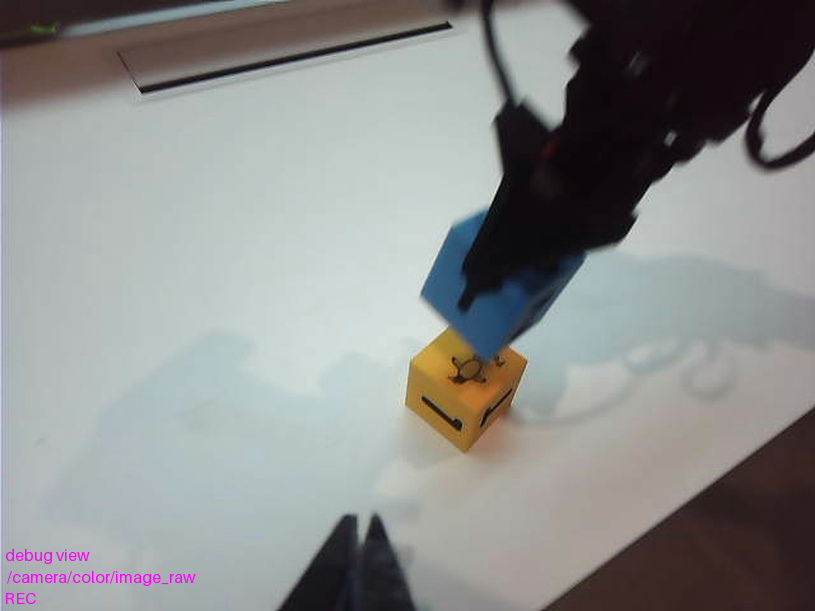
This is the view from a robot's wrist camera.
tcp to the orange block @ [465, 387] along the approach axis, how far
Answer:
20.0 centimeters
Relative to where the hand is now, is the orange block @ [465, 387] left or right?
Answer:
Right
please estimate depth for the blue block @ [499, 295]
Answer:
26.5 centimeters
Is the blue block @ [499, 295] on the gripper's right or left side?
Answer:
Right
